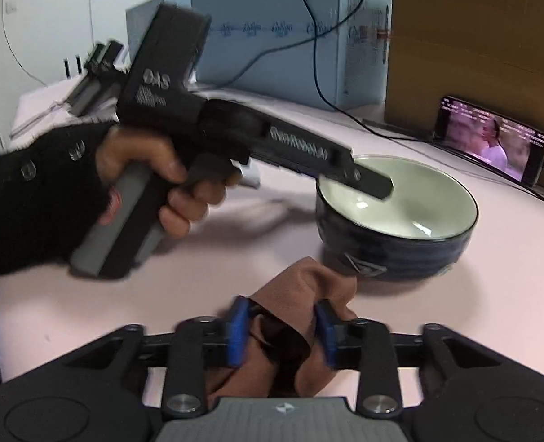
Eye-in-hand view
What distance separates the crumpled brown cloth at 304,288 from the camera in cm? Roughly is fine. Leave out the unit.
13
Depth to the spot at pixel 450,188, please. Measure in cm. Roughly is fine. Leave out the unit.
23
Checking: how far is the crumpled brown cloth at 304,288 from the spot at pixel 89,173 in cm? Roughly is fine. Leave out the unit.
15
